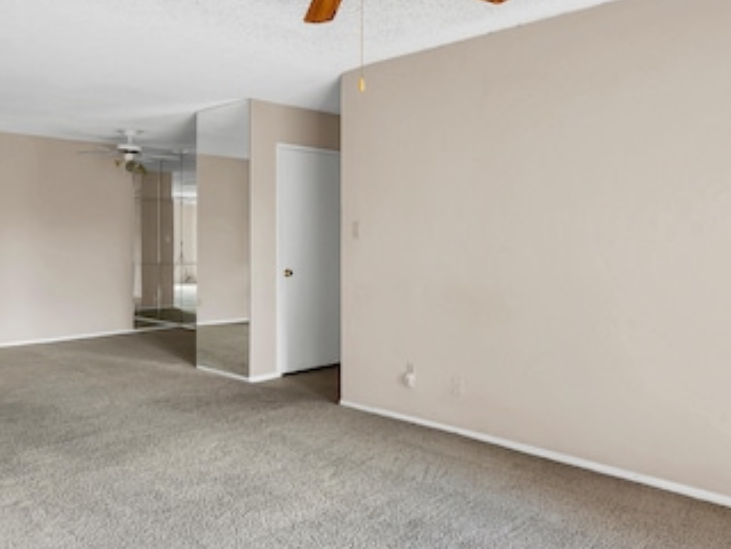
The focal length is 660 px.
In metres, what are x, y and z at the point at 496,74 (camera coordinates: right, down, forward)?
(0.76, -1.15, 3.68)

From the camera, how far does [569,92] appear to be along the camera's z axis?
11.0 feet

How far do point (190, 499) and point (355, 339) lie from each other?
1735 mm

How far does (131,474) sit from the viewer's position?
357 cm

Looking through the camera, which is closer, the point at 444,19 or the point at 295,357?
the point at 444,19

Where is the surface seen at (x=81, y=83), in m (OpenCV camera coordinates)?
(-2.08, -1.43, 5.10)

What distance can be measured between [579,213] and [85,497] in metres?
2.74

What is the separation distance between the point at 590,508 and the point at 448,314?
4.82 feet

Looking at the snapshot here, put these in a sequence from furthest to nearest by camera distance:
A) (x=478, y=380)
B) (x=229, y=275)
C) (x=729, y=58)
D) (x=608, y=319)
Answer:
(x=229, y=275), (x=478, y=380), (x=608, y=319), (x=729, y=58)

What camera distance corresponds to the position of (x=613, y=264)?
3218mm

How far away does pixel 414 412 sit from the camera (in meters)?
4.31

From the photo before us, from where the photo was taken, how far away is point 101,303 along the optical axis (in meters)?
8.35

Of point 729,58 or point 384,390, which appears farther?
point 384,390

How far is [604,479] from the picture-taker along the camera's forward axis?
325cm

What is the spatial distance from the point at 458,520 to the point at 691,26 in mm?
2447

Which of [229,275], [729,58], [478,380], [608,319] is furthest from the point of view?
[229,275]

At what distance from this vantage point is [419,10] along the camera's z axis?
335 centimetres

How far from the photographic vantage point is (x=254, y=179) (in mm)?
5531

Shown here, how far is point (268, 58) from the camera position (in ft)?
14.0

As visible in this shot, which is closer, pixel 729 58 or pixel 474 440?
pixel 729 58

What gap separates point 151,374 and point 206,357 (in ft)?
1.52

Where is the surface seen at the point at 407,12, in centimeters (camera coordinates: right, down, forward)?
(23, -137, 338)

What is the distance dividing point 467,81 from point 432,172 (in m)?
0.60
